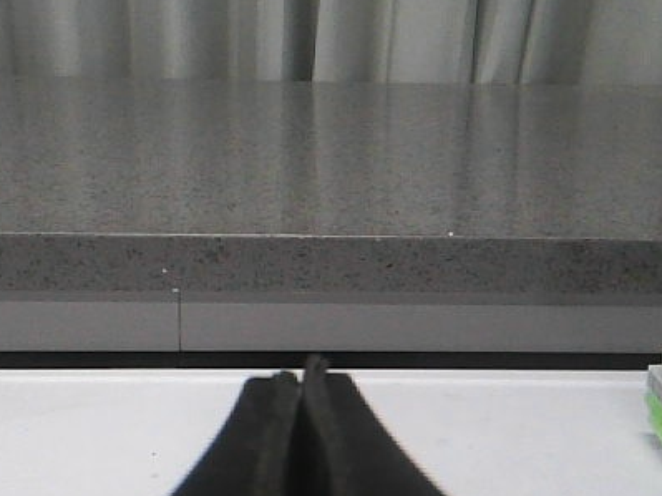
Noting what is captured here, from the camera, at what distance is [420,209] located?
0.57m

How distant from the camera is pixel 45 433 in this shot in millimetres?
467

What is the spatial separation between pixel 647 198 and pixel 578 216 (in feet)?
0.26

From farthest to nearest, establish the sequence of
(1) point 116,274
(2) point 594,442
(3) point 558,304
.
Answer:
(3) point 558,304, (1) point 116,274, (2) point 594,442

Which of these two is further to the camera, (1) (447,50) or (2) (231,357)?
(1) (447,50)

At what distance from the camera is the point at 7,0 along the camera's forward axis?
1.06 metres

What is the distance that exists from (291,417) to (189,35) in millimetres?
1015

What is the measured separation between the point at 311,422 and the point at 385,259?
1.361ft

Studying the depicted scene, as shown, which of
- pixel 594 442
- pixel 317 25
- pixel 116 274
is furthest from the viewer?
pixel 317 25

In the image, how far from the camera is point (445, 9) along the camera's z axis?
1.05 metres

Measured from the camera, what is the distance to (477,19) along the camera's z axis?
1079 mm

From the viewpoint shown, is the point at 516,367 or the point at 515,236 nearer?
the point at 515,236

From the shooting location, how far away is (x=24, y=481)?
42.5 cm

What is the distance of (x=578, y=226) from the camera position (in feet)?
1.78

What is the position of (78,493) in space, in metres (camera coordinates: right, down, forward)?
(-0.130, 0.127, 0.419)

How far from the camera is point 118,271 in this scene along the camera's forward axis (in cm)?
51.1

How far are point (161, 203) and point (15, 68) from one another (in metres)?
0.65

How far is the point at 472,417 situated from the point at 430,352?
0.07 metres

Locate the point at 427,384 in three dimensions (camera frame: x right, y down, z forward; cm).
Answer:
(6.3, 8.9, 53.6)

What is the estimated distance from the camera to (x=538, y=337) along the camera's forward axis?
563 millimetres

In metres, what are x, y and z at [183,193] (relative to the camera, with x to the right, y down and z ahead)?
(-0.108, -0.040, 0.588)

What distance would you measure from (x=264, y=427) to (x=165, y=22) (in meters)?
1.02

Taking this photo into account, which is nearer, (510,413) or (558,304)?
(510,413)
